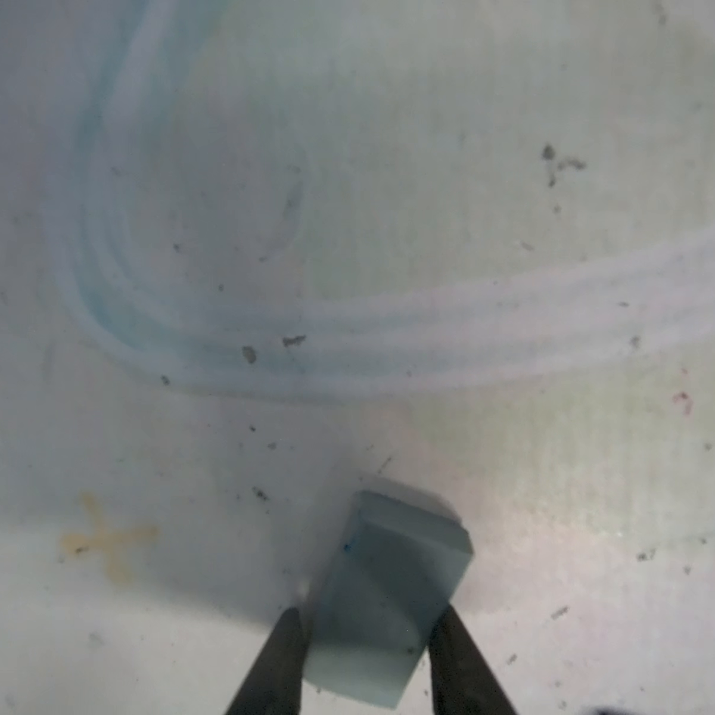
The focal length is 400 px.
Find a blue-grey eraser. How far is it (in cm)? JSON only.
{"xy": [405, 552], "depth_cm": 8.0}
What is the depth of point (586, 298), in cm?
7.1
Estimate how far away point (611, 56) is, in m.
0.06
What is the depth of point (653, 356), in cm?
7.3
